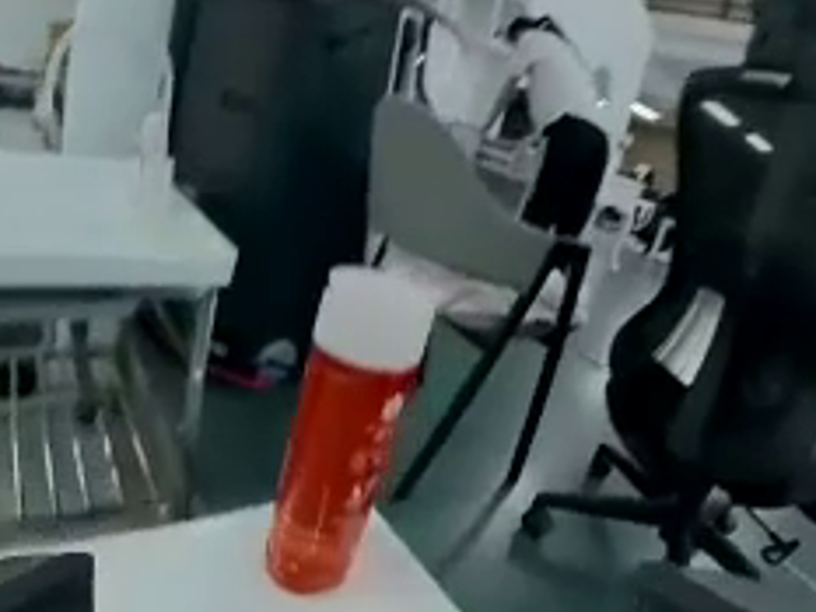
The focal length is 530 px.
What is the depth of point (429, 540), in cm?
103.0
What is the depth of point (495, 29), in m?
2.618
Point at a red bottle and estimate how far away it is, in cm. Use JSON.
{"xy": [372, 326], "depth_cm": 24.5}
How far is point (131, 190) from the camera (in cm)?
99.5
